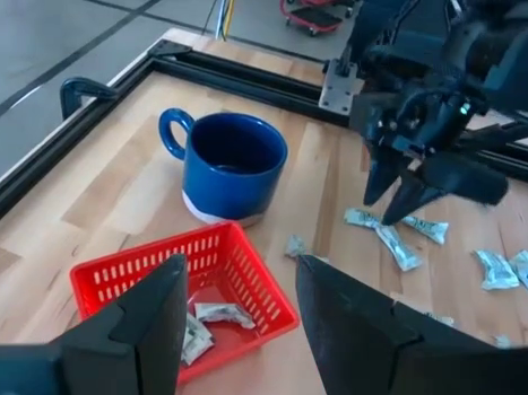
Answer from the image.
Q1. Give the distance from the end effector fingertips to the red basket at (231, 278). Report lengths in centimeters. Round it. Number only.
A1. 25

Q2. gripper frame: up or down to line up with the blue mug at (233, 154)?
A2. down

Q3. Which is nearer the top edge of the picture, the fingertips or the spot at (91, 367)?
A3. The fingertips.

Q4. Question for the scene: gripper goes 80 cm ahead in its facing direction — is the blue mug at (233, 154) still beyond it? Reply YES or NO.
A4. NO.

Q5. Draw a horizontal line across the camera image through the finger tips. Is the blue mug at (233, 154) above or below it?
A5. Above.

